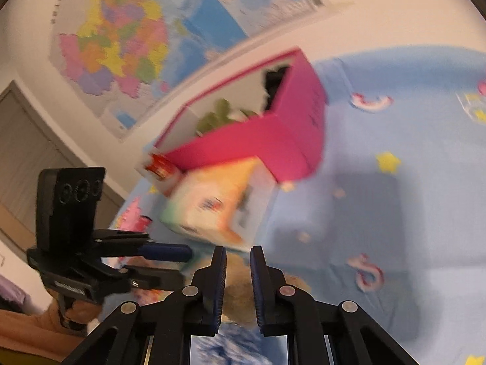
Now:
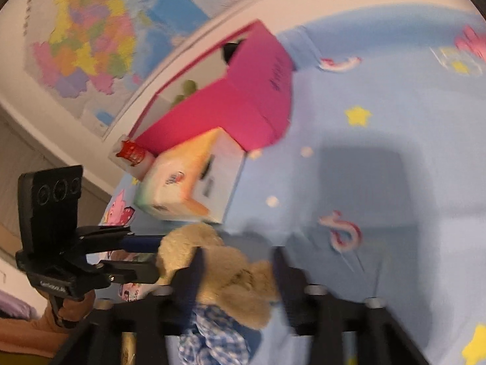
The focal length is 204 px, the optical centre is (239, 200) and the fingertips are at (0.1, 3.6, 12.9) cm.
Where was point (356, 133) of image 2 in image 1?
[385, 178]
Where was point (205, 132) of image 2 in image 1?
[240, 159]
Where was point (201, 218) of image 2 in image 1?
[231, 245]
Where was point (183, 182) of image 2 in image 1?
[222, 211]
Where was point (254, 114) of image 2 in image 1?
[294, 150]
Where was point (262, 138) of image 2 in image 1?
[295, 171]
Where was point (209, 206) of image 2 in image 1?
[243, 236]
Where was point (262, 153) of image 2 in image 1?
[295, 187]
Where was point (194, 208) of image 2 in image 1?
[228, 236]
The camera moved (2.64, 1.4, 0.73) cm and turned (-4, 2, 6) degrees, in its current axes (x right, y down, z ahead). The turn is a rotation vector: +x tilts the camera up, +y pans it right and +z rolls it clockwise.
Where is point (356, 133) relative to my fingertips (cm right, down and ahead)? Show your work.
Same point in image 1: (385, 178)
Lens distortion: too large to triangulate
Depth ≈ 14.8 cm
Right of the camera ≈ 10.1 cm
Down from the camera ≈ -5.7 cm
Offset = (right, down, depth) − fingertips = (10.1, -5.7, 14.8) − (0.1, 3.6, 12.9) = (10.0, -9.3, 1.9) cm
Would the fingertips close on that exact spot? no
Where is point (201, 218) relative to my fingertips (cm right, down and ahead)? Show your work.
Same point in image 1: (231, 245)
Lens distortion: small
Corrected for the turn = (231, 245) rotated by (4, -2, -6) degrees = (228, 231)
Parallax in x = 228 − 201 = 27 px
Pixels from centre = 228 − 239 = -11 px
Depth = (focal length × move right − pixels from centre × move ahead) / parallax = (204 × 2.64 − (-11) × 0.73) / 27 = (538.56 − (-8.03)) / 27 = 546.59 / 27 = 20.2 cm
Right of the camera ≈ -3.9 cm
Down from the camera ≈ 1.9 cm
Offset = (right, down, depth) − fingertips = (-3.9, 1.9, 20.2) − (0.1, 3.6, 12.9) = (-4.0, -1.7, 7.3) cm
Would the fingertips close on that exact spot? no
